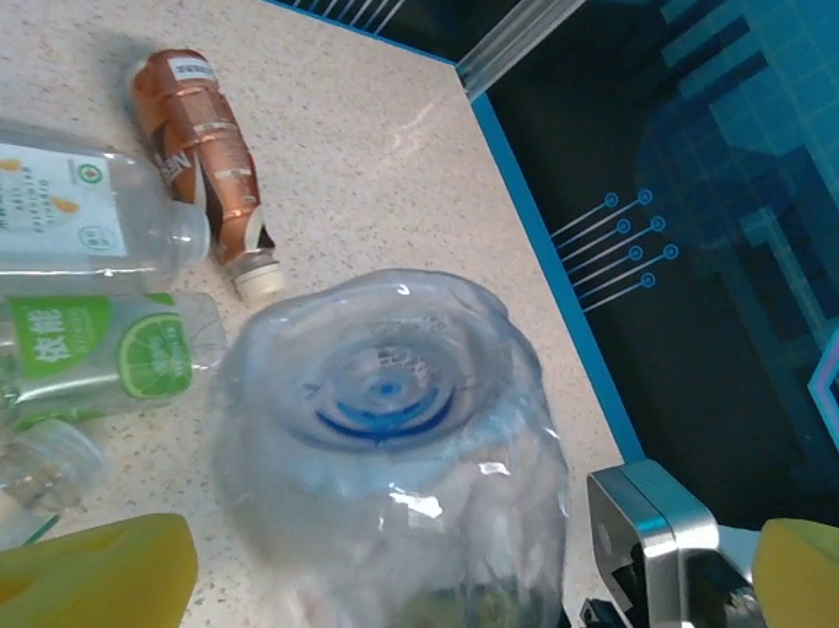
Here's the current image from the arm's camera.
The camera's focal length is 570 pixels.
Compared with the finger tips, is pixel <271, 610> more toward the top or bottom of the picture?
Bottom.
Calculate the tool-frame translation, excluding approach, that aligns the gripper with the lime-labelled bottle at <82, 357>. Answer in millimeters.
Left by 182mm, down by 53mm.
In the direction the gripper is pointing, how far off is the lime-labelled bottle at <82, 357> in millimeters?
157mm.
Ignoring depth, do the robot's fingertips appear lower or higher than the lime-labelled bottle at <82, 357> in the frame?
Lower.
